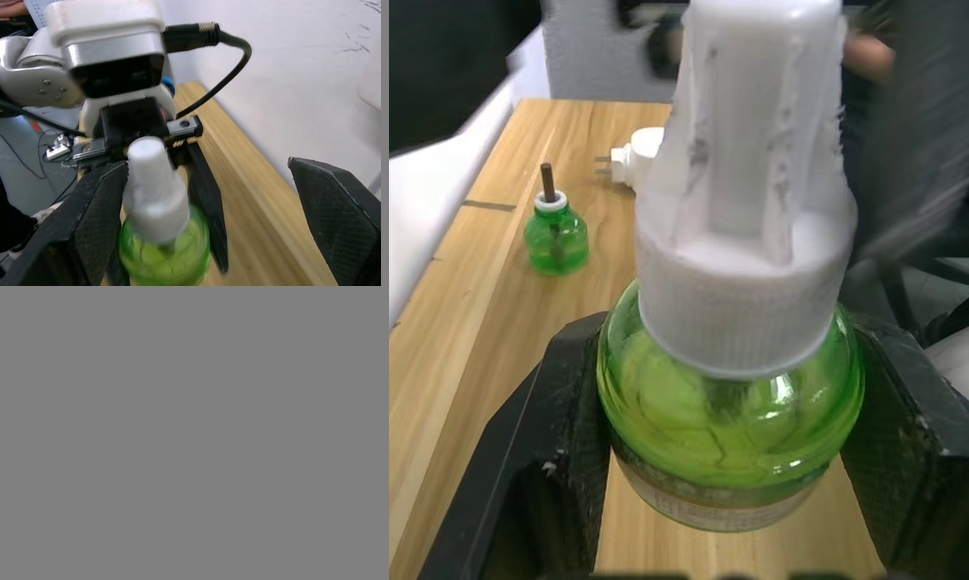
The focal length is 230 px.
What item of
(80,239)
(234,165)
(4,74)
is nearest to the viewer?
(80,239)

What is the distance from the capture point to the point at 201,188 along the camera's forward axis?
0.130 m

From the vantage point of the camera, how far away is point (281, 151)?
0.336 metres

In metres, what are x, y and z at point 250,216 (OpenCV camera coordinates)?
(0.077, 0.095, 0.303)

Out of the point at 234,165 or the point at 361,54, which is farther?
the point at 234,165

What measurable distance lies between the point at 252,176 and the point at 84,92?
0.289m

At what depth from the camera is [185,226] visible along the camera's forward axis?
4.04 inches

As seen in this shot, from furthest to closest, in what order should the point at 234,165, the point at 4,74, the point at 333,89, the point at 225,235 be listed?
the point at 234,165 > the point at 333,89 > the point at 4,74 > the point at 225,235

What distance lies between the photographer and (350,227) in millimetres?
65

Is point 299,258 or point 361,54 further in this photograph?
point 299,258

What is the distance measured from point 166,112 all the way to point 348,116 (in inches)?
6.68

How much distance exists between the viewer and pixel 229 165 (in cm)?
37.2

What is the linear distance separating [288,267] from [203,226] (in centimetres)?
19.9

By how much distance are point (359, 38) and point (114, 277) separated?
234mm

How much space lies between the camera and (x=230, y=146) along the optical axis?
40.3 centimetres

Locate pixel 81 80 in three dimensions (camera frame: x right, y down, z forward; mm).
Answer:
(-47, -26, 97)

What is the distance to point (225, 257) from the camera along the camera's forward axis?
0.357 ft

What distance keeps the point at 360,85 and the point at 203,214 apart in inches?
5.76

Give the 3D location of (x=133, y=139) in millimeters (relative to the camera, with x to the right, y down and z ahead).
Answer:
(-31, -2, 125)

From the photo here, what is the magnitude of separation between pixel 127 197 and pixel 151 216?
0.043ft

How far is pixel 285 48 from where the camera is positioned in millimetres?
263

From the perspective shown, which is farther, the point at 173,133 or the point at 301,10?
the point at 301,10

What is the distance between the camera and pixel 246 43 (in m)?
0.141
